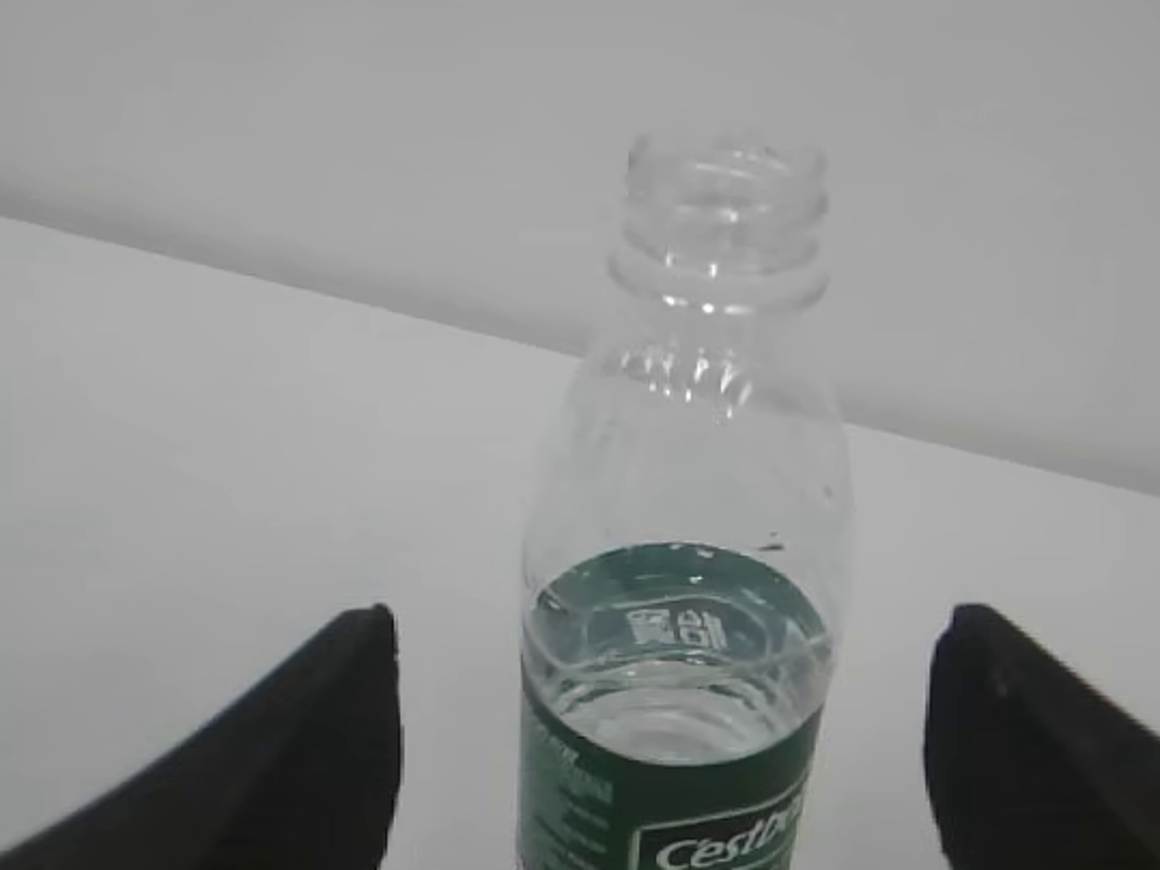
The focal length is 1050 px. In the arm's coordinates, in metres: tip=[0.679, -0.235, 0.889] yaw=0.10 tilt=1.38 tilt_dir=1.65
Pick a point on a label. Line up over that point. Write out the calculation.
Label: at (655, 858)
Where the gripper would land: below the picture
Gap right in the picture ~ 0.010 m
Gap up in the picture ~ 0.028 m
Picture right, in the arm's axes = (cos(yaw), sin(yaw)) = (cos(0.10), sin(0.10)) = (0.995, 0.100)
Picture up, in the arm's axes = (-sin(yaw), cos(yaw)) = (-0.100, 0.995)
Move = gap right * picture right + gap up * picture up = 0.010 * (0.995, 0.100) + 0.028 * (-0.100, 0.995) = (0.007, 0.029) m
Goal = tip + move = (0.679, -0.235) + (0.007, 0.029) = (0.686, -0.206) m
Distance to move = sqrt(0.007**2 + 0.029**2) = 0.030 m
Lined up before moving (within 0.02 m)? 0.030 >= 0.02, so no
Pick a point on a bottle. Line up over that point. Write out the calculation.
Bottle: at (689, 520)
Where the gripper would land: below the picture
Gap right in the picture ~ 0.032 m
Gap up in the picture ~ 0.202 m
Picture right, in the arm's axes = (cos(yaw), sin(yaw)) = (cos(0.10), sin(0.10)) = (0.995, 0.100)
Picture up, in the arm's axes = (-sin(yaw), cos(yaw)) = (-0.100, 0.995)
Move = gap right * picture right + gap up * picture up = 0.032 * (0.995, 0.100) + 0.202 * (-0.100, 0.995) = (0.012, 0.204) m
Goal = tip + move = (0.679, -0.235) + (0.012, 0.204) = (0.691, -0.031) m
Distance to move = sqrt(0.012**2 + 0.204**2) = 0.204 m
Lined up before moving (within 0.02 m)? 0.204 >= 0.02, so no
